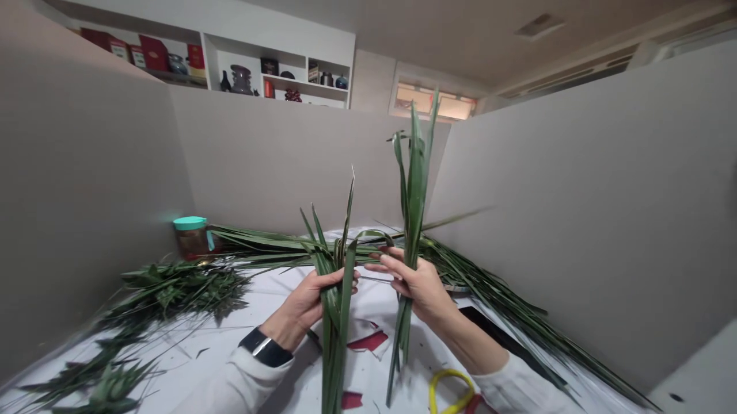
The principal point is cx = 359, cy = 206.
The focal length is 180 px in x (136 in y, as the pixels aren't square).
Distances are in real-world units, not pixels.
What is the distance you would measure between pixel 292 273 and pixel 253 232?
0.232 meters

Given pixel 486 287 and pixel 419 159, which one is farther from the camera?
pixel 486 287

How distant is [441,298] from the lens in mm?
220

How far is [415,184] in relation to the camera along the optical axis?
0.313m

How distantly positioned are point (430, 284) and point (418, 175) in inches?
8.76

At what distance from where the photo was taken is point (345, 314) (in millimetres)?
253

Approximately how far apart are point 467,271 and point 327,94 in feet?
7.237

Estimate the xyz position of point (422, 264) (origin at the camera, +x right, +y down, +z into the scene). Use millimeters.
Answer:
(95, 116, 272)

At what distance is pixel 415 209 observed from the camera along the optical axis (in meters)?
0.296

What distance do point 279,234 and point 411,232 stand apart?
19.36 inches

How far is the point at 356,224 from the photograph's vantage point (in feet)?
2.140

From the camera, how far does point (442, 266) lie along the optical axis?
0.502 m

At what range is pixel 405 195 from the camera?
30.7 centimetres

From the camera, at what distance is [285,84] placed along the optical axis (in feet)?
5.587

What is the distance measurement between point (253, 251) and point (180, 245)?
0.591ft

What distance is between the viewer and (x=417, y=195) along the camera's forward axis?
12.07 inches

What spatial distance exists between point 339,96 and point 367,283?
2215mm

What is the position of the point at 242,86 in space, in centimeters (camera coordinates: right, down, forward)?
(-104.2, -142.0, 161.8)

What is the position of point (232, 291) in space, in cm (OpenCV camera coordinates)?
(-29.1, 25.8, 41.4)
